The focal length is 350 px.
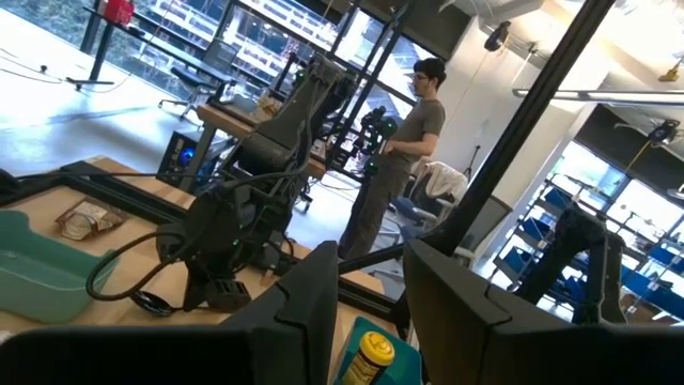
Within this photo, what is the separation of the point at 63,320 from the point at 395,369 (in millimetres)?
480

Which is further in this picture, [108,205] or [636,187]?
[636,187]

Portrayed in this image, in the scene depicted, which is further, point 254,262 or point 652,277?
point 652,277

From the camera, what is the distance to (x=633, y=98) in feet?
9.400

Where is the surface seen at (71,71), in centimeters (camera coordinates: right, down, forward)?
(-289.2, -131.9, 362.1)

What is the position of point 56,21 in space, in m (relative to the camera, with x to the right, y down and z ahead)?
(-3.186, -1.922, 3.789)

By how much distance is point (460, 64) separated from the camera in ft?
14.280

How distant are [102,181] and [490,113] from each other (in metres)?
4.513

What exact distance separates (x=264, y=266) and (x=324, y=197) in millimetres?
3498

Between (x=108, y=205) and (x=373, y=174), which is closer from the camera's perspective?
(x=108, y=205)

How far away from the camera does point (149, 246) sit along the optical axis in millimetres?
596

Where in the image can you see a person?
(412, 139)

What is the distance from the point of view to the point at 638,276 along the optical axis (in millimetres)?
4315

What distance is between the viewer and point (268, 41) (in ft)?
13.035

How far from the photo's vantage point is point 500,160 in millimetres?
675

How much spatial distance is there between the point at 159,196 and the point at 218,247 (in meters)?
0.407

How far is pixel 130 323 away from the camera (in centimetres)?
44.3

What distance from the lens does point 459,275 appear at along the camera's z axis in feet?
0.258
